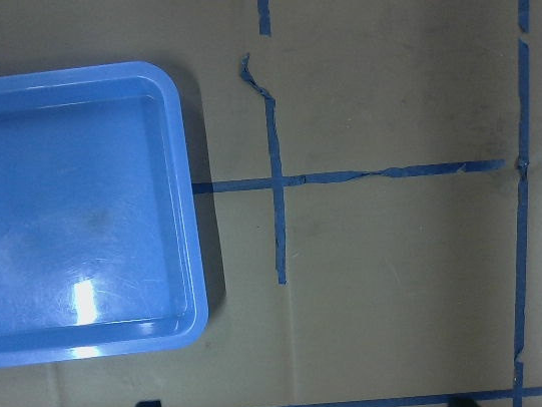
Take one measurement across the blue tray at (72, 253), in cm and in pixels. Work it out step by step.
Real span: about 26.4 cm
Edge pixels: (48, 72), (78, 357)
Apparent span = sqrt((78 - 48)^2 + (357 - 72)^2) = 287 px
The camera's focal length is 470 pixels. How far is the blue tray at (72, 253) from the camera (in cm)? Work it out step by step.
Distance from the camera = focal length * real span / apparent span = 470 * 26.4 / 287 = 43.2 cm
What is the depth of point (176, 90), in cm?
40.8
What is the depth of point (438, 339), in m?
0.482
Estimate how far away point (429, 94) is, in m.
0.439
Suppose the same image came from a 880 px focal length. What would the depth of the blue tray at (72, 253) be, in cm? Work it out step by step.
Distance from the camera = focal length * real span / apparent span = 880 * 26.4 / 287 = 80.9 cm
